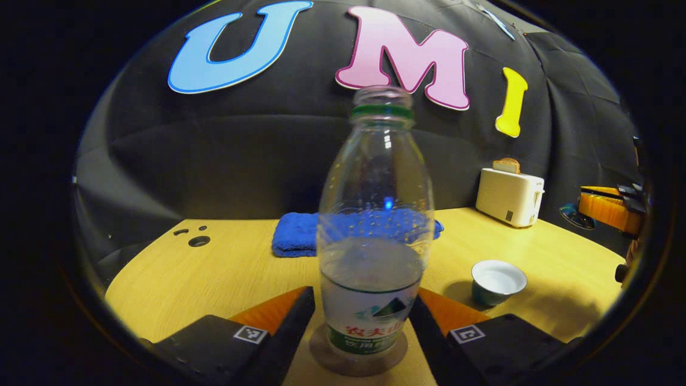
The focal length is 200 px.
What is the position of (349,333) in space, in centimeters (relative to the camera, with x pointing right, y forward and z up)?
(0.2, 9.4, -10.2)

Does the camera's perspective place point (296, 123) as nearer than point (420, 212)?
No

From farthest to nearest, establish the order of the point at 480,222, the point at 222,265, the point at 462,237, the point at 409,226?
the point at 480,222, the point at 462,237, the point at 222,265, the point at 409,226

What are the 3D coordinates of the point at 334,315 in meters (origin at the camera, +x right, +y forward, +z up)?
(-0.007, 0.098, -0.086)

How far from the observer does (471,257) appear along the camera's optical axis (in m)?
0.285

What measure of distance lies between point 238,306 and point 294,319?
156 millimetres

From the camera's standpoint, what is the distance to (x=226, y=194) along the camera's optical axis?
0.398 m

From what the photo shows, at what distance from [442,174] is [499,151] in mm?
270

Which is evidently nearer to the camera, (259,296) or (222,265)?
(259,296)

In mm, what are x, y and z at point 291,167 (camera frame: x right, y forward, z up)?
(-108, 396, 61)

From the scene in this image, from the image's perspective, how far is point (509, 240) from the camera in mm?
323

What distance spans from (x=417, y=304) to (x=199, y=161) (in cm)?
46.9

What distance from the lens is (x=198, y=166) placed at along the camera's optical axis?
345 millimetres

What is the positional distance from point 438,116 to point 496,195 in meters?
0.335

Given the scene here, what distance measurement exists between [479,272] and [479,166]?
0.447 meters

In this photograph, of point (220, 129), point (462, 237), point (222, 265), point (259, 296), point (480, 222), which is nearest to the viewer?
point (259, 296)

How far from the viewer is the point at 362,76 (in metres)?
0.324

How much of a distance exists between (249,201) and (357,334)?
1.327ft

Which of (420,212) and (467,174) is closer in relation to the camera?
(420,212)

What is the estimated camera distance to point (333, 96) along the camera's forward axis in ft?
1.110

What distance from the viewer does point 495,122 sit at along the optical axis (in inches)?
16.81

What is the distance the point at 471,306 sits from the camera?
168 mm

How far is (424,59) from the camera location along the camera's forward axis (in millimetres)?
319
